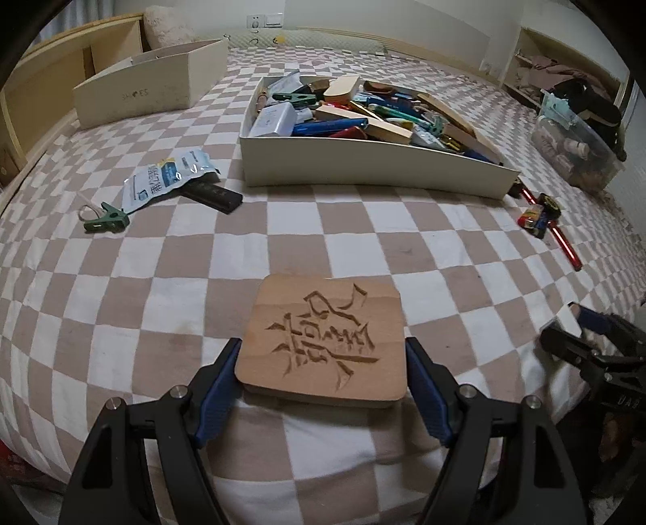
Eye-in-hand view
For this image, is the camera closer to the point at <137, 242> or not, when compared with the point at <160, 368>?
a. Yes
b. No
b
Which sits closer to the camera, the point at <322, 88> or the point at <416, 472>, in this frame?
a. the point at <416, 472>
b. the point at <322, 88>
a
Order the point at <479, 198> and the point at <506, 410> by distance to the camera: which is closest?
a. the point at <506, 410>
b. the point at <479, 198>
a
What distance separates the point at <247, 283> from the camera?
a. 24.0 cm
b. 14.2 cm
b
Find the real distance, not the image one, between the point at <247, 283> and the point at <479, 198>.
a. 14.8 cm
b. 47.1 cm
c. 26.4 cm
d. 84.0 cm
c
